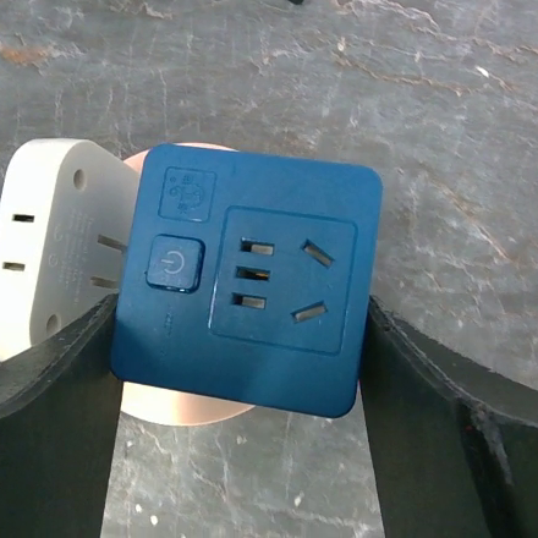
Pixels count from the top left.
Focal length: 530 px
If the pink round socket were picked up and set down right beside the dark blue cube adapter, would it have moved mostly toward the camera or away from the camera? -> toward the camera
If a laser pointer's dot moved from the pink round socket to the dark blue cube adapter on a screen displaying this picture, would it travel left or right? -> right
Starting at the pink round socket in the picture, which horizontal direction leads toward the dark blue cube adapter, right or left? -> right
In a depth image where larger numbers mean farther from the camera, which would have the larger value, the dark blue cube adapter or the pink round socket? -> the pink round socket
